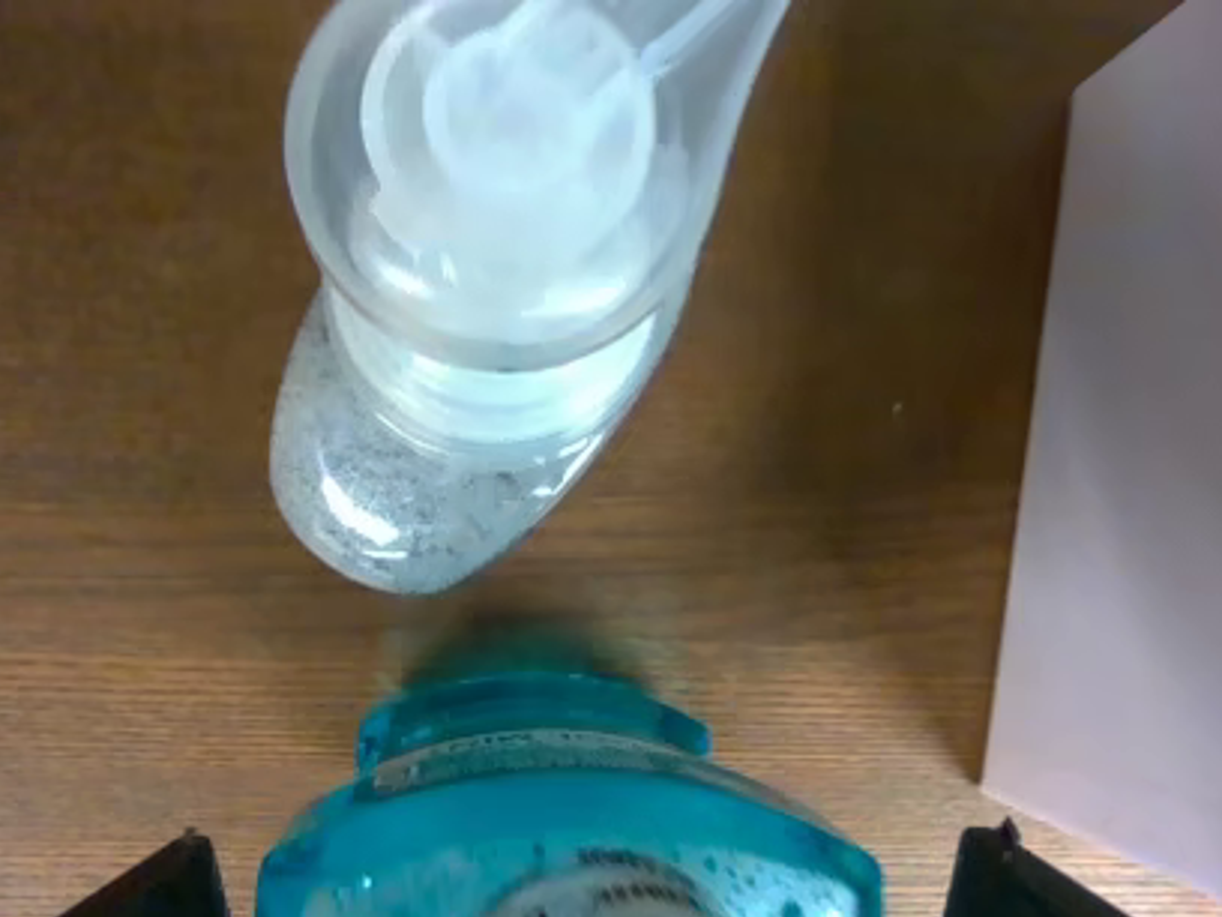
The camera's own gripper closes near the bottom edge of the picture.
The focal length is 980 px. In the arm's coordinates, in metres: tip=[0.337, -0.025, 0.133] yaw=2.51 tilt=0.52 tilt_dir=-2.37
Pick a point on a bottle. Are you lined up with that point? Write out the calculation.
Bottle: at (555, 903)
Where the gripper would land: (586, 886)
Error right in the picture: about -0.004 m
Error up in the picture: about 0.000 m
Picture right, in the arm's axes = (cos(yaw), sin(yaw)) = (cos(2.51), sin(2.51)) = (-0.807, 0.590)
Picture up, in the arm's axes = (-sin(yaw), cos(yaw)) = (-0.590, -0.807)
Move = error right * picture right + error up * picture up = -0.004 * (-0.807, 0.590) + 0.000 * (-0.590, -0.807) = (0.003, -0.002) m
Goal = tip + move = (0.337, -0.025) + (0.003, -0.002) = (0.340, -0.027) m
Length of the move = sqrt(0.003^2 + (-0.002)^2) = 0.004 m
Lined up (within 0.02 m)? 0.004 < 0.02, so yes
